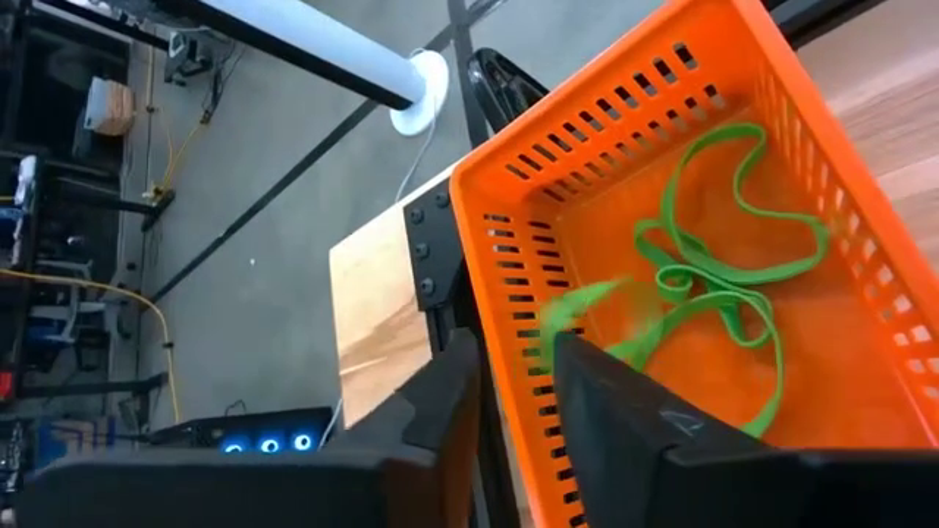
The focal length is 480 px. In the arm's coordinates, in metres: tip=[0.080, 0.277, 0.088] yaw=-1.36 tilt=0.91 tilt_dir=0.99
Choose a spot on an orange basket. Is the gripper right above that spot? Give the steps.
Orange basket: at (559, 184)
Spot straight below the gripper: (671, 364)
Gap right in the image ≈ -0.030 m
Gap up in the image ≈ 0.074 m
Image right, in the arm's axes = (cos(yaw), sin(yaw)) = (cos(-1.36), sin(-1.36)) = (0.209, -0.978)
Image up, in the arm's axes = (-sin(yaw), cos(yaw)) = (0.978, 0.209)
Move = gap right × image right + gap up × image up = -0.030 × (0.209, -0.978) + 0.074 × (0.978, 0.209) = (0.066, 0.045) m
Target = tip + move = (0.080, 0.277) + (0.066, 0.045) = (0.146, 0.322) m
Distance to move = √(0.066² + 0.045²) = 0.080 m
Lined up (within 0.02 m)? 0.080 ≥ 0.02, so no
